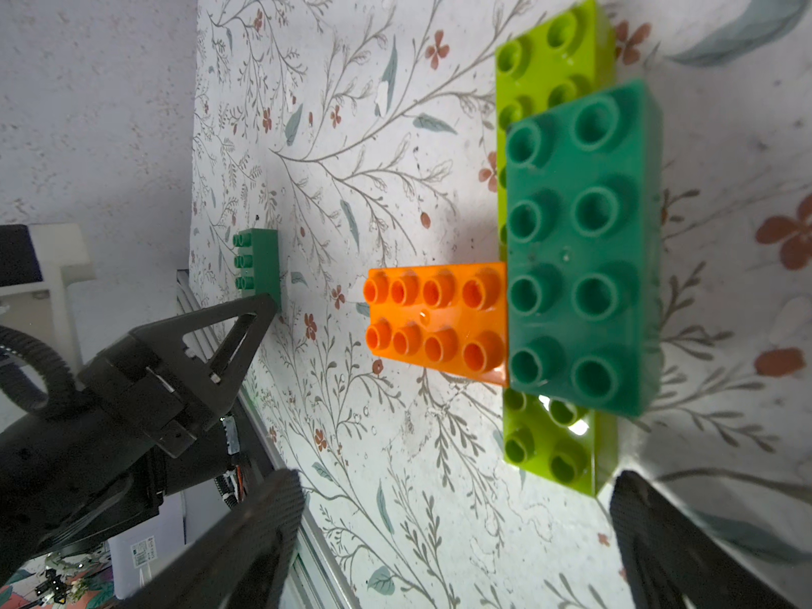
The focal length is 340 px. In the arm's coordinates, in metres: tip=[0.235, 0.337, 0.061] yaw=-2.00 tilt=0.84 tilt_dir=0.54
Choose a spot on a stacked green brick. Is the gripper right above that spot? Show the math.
Stacked green brick: pixel (579, 247)
Going straight down, the gripper lands at: (501, 464)
Error right in the picture ≈ 0.031 m
Error up in the picture ≈ 0.062 m
Picture right, in the arm's axes = (cos(yaw), sin(yaw)) = (cos(-2.00), sin(-2.00)) = (-0.416, -0.909)
Picture up, in the arm's axes = (-sin(yaw), cos(yaw)) = (0.909, -0.416)
Move = error right * picture right + error up * picture up = 0.031 * (-0.416, -0.909) + 0.062 * (0.909, -0.416) = (0.043, -0.054) m
Goal = tip + move = (0.235, 0.337) + (0.043, -0.054) = (0.278, 0.283) m
Distance to move = sqrt(0.043^2 + (-0.054)^2) = 0.069 m
Lined up (within 0.02 m)? 0.069 >= 0.02, so no
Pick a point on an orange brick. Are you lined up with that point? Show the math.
Orange brick: pixel (438, 317)
Going straight down, the gripper lands at: (501, 464)
Error right in the picture ≈ -0.015 m
Error up in the picture ≈ 0.044 m
Picture right, in the arm's axes = (cos(yaw), sin(yaw)) = (cos(-2.00), sin(-2.00)) = (-0.416, -0.909)
Picture up, in the arm's axes = (-sin(yaw), cos(yaw)) = (0.909, -0.416)
Move = error right * picture right + error up * picture up = -0.015 * (-0.416, -0.909) + 0.044 * (0.909, -0.416) = (0.046, -0.005) m
Goal = tip + move = (0.235, 0.337) + (0.046, -0.005) = (0.281, 0.332) m
Distance to move = sqrt(0.046^2 + (-0.005)^2) = 0.046 m
Lined up (within 0.02 m)? 0.046 >= 0.02, so no
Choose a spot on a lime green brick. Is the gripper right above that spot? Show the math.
Lime green brick: pixel (554, 53)
Going straight down, the gripper lands at: (501, 464)
Error right in the picture ≈ 0.018 m
Error up in the picture ≈ 0.113 m
Picture right, in the arm's axes = (cos(yaw), sin(yaw)) = (cos(-2.00), sin(-2.00)) = (-0.416, -0.909)
Picture up, in the arm's axes = (-sin(yaw), cos(yaw)) = (0.909, -0.416)
Move = error right * picture right + error up * picture up = 0.018 * (-0.416, -0.909) + 0.113 * (0.909, -0.416) = (0.095, -0.063) m
Goal = tip + move = (0.235, 0.337) + (0.095, -0.063) = (0.330, 0.274) m
Distance to move = sqrt(0.095^2 + (-0.063)^2) = 0.114 m
Lined up (within 0.02 m)? 0.114 >= 0.02, so no
